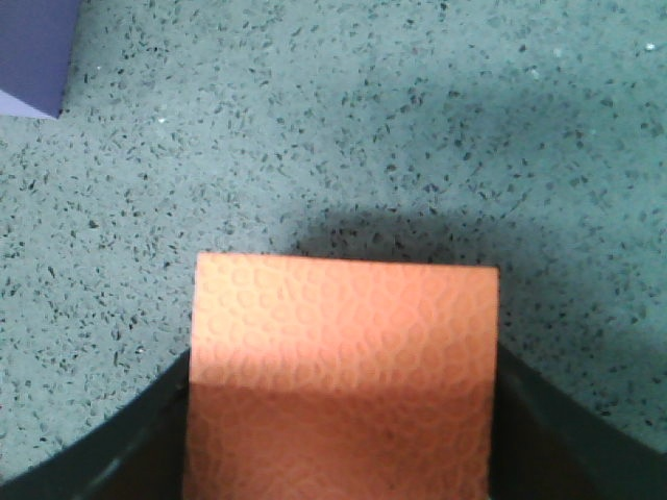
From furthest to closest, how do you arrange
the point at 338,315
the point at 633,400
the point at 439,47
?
1. the point at 439,47
2. the point at 633,400
3. the point at 338,315

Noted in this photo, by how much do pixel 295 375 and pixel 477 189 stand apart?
95mm

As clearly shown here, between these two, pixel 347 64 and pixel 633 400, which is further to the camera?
pixel 347 64

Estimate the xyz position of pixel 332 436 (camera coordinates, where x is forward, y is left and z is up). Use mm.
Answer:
(89, 0, -34)

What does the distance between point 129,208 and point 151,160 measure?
0.02 metres

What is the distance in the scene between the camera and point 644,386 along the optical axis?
0.483ft

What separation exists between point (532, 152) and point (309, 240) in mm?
75

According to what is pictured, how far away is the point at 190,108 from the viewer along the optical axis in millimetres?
177

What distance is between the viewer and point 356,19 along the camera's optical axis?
17.3 centimetres

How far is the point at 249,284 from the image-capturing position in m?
0.10

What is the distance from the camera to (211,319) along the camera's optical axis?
0.10m

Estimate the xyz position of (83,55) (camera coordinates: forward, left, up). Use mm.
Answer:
(185, 88, 65)

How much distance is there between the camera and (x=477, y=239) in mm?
159

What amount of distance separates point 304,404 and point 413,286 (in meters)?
0.03

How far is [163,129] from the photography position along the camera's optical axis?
17.8 cm

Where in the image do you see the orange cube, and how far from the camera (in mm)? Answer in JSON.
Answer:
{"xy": [343, 380], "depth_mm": 90}

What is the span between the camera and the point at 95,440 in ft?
0.24
